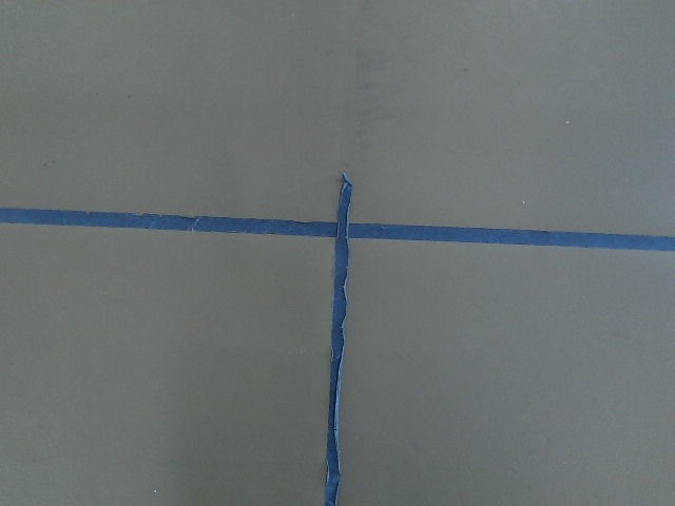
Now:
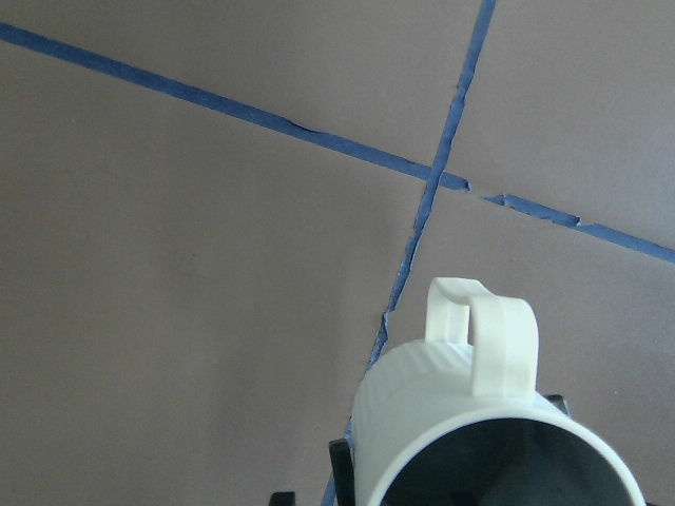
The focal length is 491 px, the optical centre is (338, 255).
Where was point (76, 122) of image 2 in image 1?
[583, 299]
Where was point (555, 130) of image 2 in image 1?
out of view
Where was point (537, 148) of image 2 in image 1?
out of view
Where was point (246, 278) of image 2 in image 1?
out of view
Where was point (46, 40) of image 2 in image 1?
[546, 234]
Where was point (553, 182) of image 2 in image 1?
out of view
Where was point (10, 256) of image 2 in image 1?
[549, 436]
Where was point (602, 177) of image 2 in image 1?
out of view
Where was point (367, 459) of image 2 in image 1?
out of view
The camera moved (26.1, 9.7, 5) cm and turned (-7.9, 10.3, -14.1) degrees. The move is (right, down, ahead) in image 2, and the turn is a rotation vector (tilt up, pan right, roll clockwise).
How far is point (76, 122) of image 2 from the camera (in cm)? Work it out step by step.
In image 1: (583, 299)
Lens distortion: small
Corrected for the turn = (583, 299) rotated by (7.9, -10.3, 14.1) degrees = (471, 275)
Parallax in x = 471 - 76 = 395 px
Pixels from centre = 471 - 338 = 133 px
Depth = (focal length * move right - pixels from centre * move ahead) / parallax = (491 * 26.1 - 133 * 5) / 395 = (12815.1 - 665) / 395 = 12150.1 / 395 = 30.8 cm
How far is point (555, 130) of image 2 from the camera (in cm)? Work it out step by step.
In image 1: out of view, so can't triangulate
Depth by eye ≈ 36.5 cm
